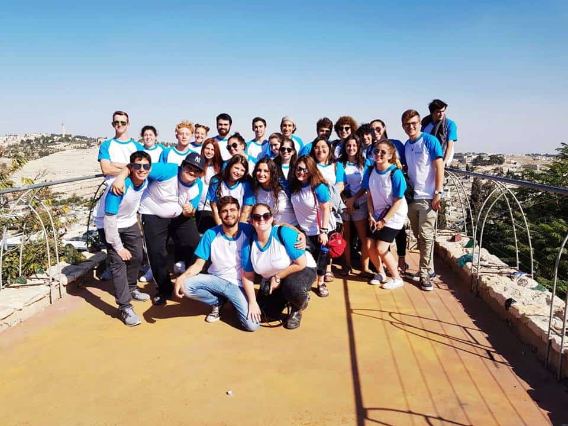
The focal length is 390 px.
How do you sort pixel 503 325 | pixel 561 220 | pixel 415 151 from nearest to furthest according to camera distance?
pixel 503 325
pixel 415 151
pixel 561 220

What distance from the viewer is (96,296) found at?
4.82m

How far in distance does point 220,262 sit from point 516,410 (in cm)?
267

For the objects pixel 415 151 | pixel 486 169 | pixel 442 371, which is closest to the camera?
pixel 442 371

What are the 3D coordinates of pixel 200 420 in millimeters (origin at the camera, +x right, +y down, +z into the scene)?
(-548, 1371, 2586)

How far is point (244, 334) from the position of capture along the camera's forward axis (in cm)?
377

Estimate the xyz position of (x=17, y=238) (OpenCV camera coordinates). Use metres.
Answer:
(-6.37, 0.62, 9.38)

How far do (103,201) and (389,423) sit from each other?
11.2 feet

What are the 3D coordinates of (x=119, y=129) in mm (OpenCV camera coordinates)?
(-2011, -1022, 4789)

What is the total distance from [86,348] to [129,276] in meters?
1.10

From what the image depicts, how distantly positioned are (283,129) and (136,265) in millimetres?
2782

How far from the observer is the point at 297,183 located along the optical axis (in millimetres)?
4320

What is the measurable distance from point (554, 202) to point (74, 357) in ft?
49.5

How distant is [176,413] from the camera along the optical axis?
2658 millimetres

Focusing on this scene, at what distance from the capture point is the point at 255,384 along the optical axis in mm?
2971

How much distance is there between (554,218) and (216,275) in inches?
444

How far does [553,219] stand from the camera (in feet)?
40.9

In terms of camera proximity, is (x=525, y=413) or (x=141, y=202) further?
(x=141, y=202)

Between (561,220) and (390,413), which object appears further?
(561,220)

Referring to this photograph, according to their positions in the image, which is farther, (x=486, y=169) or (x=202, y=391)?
(x=486, y=169)

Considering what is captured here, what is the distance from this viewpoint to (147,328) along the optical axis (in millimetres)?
3918

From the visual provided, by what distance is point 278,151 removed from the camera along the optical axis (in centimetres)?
487

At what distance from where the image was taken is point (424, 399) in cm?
276
